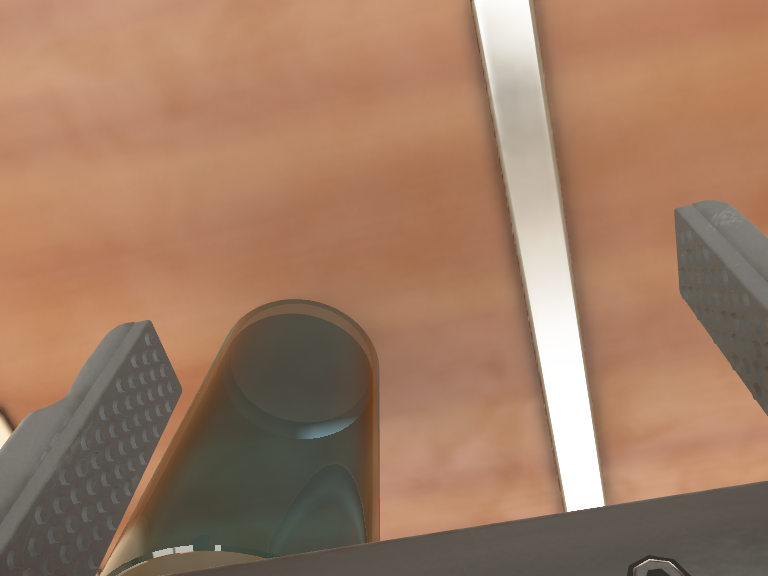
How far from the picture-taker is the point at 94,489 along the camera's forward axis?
4.79 inches

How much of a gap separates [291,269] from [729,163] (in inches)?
5.92

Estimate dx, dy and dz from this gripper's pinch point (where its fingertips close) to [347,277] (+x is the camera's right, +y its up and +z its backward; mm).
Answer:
(-18, 8, -102)

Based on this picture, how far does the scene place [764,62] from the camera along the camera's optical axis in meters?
0.216

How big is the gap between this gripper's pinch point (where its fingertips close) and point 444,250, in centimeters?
9.8

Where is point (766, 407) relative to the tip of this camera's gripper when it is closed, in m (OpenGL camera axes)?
(0.055, -0.015, 0.041)

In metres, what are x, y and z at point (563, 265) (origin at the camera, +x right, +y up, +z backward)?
(0.061, 0.008, -0.243)

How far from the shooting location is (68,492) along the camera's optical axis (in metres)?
0.116

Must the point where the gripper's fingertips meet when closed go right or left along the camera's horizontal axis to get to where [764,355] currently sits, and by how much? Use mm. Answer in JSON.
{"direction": "right", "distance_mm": 51}

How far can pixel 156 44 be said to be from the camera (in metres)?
0.219

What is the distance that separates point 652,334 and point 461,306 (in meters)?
0.071

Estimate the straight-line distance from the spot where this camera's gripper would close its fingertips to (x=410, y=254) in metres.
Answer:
0.098

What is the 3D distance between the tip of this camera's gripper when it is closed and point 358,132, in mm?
95

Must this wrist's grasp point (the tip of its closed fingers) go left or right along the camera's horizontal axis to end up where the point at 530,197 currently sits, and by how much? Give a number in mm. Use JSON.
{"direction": "right", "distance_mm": 42}

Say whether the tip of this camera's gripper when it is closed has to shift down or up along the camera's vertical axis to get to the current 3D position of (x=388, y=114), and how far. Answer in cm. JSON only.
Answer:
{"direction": "up", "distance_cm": 5.9}

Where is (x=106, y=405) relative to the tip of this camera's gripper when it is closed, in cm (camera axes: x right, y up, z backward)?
(-5.6, -1.8, 2.2)

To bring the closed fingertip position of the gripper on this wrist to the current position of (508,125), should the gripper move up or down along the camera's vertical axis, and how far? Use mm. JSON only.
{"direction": "up", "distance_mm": 54}

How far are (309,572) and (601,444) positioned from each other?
0.242 m

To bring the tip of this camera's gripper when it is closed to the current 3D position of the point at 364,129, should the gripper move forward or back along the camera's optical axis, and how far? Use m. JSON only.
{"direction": "forward", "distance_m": 0.077}

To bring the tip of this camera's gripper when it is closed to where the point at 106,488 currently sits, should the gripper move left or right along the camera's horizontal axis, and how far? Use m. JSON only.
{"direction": "left", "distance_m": 0.055}
